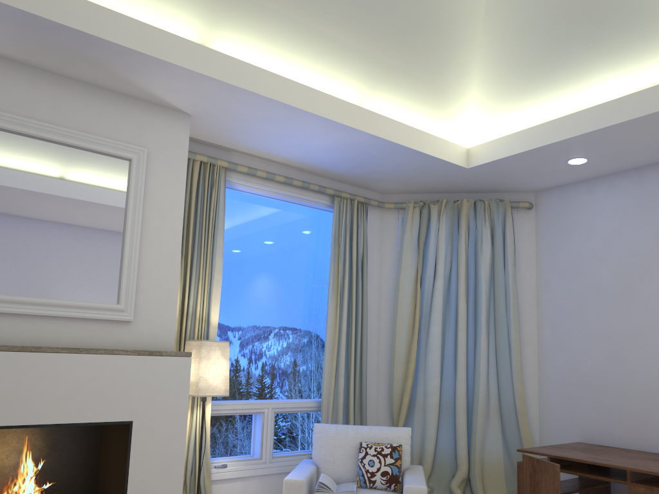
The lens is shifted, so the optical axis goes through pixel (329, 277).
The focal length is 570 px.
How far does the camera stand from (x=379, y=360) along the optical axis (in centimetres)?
456

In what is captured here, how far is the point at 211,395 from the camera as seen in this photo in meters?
3.25

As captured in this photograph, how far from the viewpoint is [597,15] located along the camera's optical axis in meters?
3.05

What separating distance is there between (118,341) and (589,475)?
269 centimetres

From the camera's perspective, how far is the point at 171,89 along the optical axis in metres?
3.00

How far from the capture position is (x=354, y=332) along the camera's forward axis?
4288 millimetres

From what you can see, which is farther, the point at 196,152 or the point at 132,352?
the point at 196,152

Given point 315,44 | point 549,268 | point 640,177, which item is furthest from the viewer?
point 549,268

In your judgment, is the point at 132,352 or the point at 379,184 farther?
the point at 379,184

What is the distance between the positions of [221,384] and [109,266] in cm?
92

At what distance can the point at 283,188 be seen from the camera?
13.5 feet

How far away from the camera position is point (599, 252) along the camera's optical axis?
4088 millimetres

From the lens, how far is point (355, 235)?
4417mm

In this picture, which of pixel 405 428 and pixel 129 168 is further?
pixel 405 428

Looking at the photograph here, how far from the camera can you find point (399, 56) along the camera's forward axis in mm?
3407

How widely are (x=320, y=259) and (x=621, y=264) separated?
7.03 ft

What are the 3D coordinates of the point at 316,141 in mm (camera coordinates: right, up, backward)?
(-81, 873, -3663)

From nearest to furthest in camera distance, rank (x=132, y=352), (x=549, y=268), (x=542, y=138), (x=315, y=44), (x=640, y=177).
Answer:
1. (x=132, y=352)
2. (x=315, y=44)
3. (x=542, y=138)
4. (x=640, y=177)
5. (x=549, y=268)

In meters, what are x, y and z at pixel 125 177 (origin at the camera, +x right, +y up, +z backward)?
(-1.09, 0.53, -3.03)

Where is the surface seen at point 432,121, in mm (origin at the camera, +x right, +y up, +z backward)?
(709, 1076, -3935)

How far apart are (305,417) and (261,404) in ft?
1.28

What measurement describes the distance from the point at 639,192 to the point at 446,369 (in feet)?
6.08

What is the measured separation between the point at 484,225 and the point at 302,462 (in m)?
2.27
